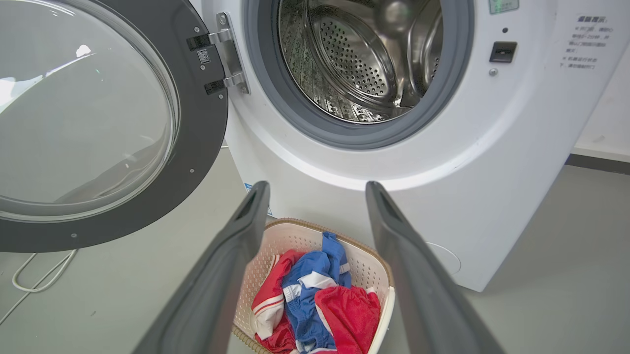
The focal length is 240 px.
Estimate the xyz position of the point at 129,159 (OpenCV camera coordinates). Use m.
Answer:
(-0.297, -0.024, 0.388)

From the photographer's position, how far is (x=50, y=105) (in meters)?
0.30

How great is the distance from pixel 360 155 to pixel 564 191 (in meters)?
0.72

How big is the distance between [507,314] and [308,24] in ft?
2.90

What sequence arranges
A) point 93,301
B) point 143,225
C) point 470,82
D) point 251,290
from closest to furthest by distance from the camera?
point 470,82 → point 143,225 → point 251,290 → point 93,301

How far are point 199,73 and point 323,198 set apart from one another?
13.52 inches

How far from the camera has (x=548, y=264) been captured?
543mm

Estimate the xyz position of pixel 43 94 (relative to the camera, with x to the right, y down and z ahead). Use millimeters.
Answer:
(-347, -103, 296)

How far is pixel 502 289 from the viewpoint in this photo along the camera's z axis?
0.52 m

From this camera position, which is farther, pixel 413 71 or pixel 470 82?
pixel 413 71

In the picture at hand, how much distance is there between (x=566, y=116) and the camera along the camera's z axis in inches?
9.95

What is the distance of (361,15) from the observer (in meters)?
0.65

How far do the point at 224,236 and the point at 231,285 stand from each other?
1.6 cm

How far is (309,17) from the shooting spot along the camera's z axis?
719mm

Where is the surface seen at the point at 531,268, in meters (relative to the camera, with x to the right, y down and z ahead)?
(0.509, 0.220, 0.543)

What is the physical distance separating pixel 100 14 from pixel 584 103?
575mm

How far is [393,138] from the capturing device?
39.3 centimetres

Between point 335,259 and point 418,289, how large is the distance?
1.417 feet

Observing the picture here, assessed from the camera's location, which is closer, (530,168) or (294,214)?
(530,168)

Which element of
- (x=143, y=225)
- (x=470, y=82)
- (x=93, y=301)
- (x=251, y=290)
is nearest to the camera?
(x=470, y=82)

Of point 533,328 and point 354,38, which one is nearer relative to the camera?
point 533,328

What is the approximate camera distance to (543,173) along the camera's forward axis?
0.30 meters

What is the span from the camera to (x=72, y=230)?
374 mm
